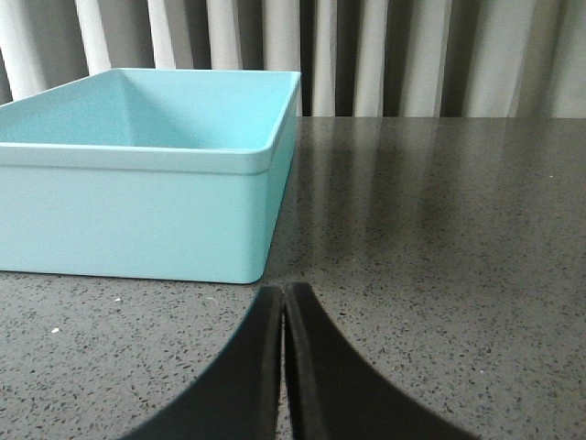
camera proximity the surface at (535, 15) vs the blue box at (157, 175) - The blue box at (157, 175).
the surface at (70, 342) camera depth - 27 centimeters.
camera-nearest of the surface at (207, 106) and the surface at (194, 189) - The surface at (194, 189).
viewer distance to the surface at (198, 190) - 27 centimeters.
straight-line distance the surface at (194, 189) to the surface at (535, 15) - 65 centimeters.
the surface at (4, 193) distance from lens - 30 centimeters.
